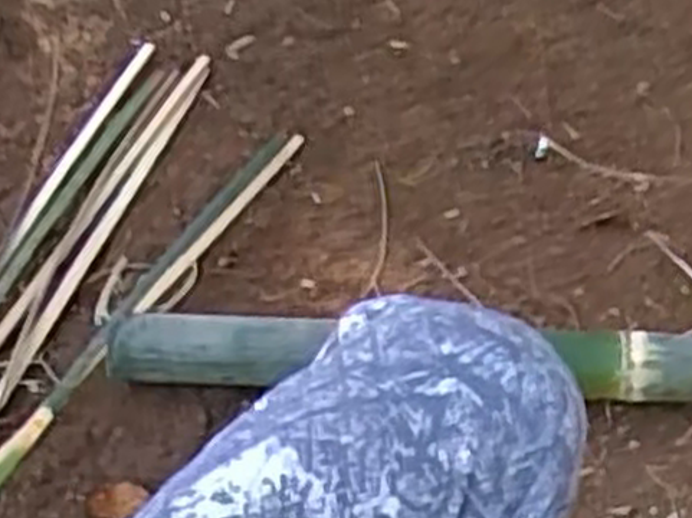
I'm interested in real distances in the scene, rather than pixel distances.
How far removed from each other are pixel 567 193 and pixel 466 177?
0.323ft

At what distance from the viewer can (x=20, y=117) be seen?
1148 mm

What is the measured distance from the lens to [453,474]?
1.389 feet

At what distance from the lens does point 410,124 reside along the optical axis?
111.2cm

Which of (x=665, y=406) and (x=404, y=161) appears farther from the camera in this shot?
(x=404, y=161)

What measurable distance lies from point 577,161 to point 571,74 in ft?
0.420

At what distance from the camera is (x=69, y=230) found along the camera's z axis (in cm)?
102.1

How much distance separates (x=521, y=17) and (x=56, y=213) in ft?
1.778

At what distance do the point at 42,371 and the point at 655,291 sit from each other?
53.3 centimetres

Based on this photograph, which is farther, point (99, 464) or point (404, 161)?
point (404, 161)

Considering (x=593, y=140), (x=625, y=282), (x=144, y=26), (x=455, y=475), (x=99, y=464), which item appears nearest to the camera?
(x=455, y=475)

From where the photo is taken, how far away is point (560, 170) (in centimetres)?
108.7

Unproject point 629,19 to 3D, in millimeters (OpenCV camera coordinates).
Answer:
(310, -262, 1210)

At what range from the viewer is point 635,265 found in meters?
0.999

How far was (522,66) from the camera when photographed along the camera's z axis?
1183 mm

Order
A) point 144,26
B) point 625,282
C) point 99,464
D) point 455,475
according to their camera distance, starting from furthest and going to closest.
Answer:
point 144,26
point 625,282
point 99,464
point 455,475

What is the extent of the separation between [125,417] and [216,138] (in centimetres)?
30.6

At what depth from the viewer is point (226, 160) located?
1.073 m

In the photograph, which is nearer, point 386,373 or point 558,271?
point 386,373

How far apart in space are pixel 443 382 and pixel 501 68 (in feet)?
2.637

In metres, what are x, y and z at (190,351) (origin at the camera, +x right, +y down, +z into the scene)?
(-0.121, 0.073, 0.887)

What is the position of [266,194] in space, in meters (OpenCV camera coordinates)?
(-0.073, -0.059, 1.047)

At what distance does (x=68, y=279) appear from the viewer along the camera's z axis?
994 mm
